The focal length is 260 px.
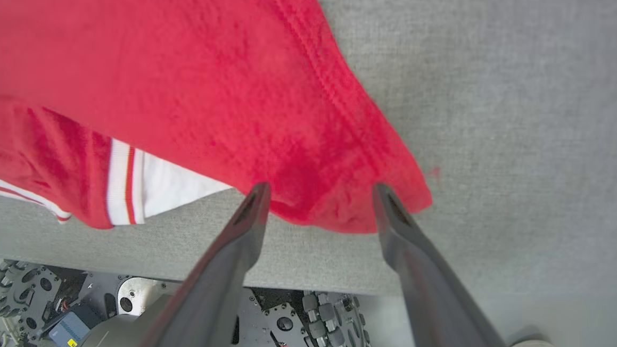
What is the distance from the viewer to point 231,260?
74 millimetres

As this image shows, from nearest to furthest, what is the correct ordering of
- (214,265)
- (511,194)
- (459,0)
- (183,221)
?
(214,265), (459,0), (511,194), (183,221)

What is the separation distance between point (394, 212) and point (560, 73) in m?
0.11

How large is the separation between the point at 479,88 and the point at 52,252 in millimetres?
290

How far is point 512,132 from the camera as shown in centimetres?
12.5

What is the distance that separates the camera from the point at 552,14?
0.358ft

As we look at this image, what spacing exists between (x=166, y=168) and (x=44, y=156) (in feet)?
0.23

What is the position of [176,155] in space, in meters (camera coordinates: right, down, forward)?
(-0.069, -0.010, 0.137)

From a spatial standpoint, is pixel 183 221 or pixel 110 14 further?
pixel 183 221

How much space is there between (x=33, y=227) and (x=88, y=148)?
0.10m

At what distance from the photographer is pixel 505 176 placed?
0.13 metres

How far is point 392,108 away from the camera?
12.6 cm

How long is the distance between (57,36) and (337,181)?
0.16m

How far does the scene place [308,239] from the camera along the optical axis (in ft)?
0.51

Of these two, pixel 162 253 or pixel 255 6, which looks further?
pixel 162 253

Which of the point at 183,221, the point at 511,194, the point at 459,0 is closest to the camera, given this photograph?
the point at 459,0

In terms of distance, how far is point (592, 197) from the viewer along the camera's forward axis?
0.13m

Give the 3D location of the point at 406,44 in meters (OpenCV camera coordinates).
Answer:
(0.046, -0.060, 0.118)

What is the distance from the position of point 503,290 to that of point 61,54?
0.28 metres

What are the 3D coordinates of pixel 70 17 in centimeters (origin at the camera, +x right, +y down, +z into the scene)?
(-11.6, -7.6, 12.4)

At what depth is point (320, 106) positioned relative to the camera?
0.12 m

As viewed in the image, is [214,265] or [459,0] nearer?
[214,265]

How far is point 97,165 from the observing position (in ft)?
0.44
